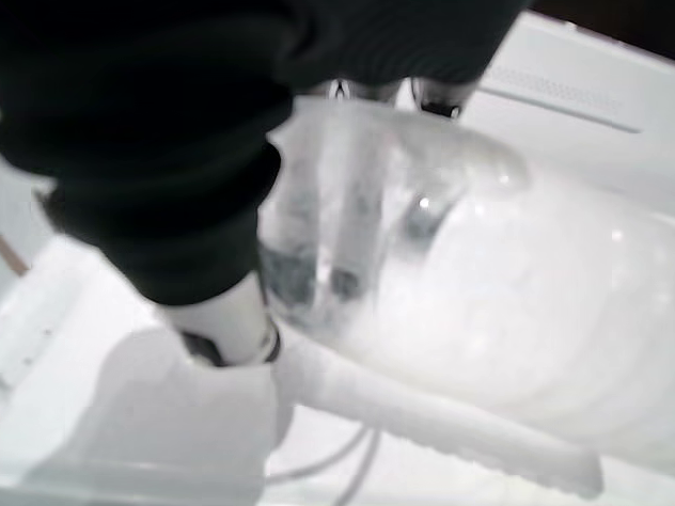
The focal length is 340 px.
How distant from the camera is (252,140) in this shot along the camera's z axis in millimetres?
53

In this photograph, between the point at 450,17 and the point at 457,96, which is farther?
the point at 457,96

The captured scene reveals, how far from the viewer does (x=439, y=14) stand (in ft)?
0.229

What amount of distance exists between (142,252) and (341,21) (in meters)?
0.052

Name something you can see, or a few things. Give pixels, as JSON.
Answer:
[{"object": "clear water bottle", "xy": [499, 285]}]

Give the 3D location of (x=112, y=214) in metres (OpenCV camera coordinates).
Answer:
(-0.036, -0.006, 0.053)

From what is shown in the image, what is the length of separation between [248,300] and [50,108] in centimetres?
4.7

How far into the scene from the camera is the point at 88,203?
0.051m

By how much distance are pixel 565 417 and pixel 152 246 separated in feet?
0.422

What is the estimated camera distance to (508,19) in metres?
0.083

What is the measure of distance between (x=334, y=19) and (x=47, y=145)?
48 millimetres

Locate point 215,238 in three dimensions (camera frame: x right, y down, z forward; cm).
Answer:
(-2.1, -0.2, 5.8)

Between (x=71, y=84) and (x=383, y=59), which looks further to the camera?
(x=383, y=59)

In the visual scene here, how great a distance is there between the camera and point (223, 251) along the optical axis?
0.061 metres

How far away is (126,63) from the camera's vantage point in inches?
1.60

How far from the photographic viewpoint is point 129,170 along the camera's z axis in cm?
4.6

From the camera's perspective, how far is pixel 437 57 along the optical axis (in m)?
0.081

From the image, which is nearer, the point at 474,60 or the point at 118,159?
the point at 118,159
